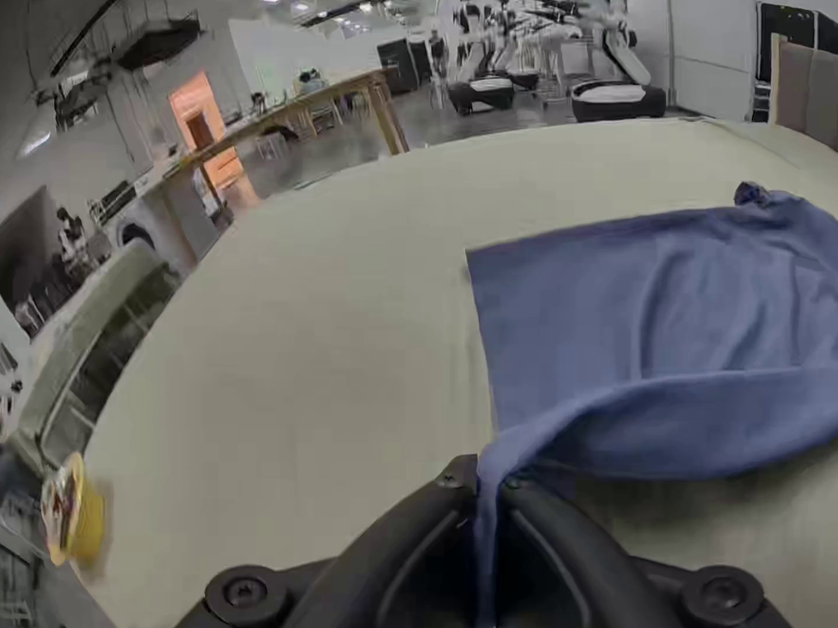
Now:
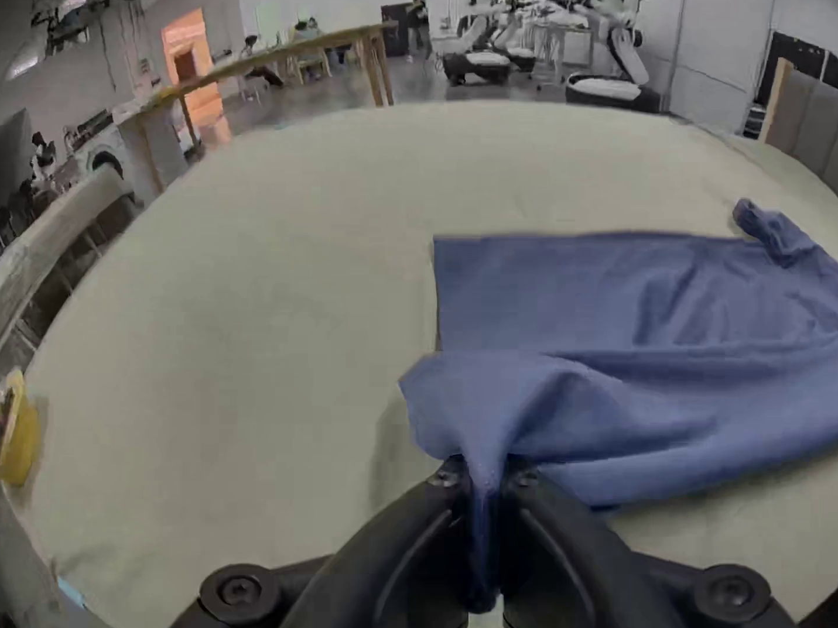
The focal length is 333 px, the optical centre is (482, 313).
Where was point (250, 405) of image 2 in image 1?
[310, 477]
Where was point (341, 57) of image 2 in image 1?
[350, 104]
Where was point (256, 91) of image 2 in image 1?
[273, 147]
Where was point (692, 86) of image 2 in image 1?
[694, 76]
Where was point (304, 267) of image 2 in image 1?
[344, 337]
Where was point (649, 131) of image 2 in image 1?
[660, 138]
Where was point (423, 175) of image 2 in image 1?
[445, 227]
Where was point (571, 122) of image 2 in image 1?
[582, 143]
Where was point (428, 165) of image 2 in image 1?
[448, 214]
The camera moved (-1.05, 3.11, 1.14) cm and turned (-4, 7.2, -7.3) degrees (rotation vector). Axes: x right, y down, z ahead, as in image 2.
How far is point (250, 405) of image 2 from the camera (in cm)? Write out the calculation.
Match in image 1: (310, 477)
Lens distortion: too large to triangulate
Estimated depth: about 22.5 cm
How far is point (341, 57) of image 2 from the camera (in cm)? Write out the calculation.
Match in image 1: (350, 104)
Lens distortion: too large to triangulate
Estimated depth: about 464.4 cm
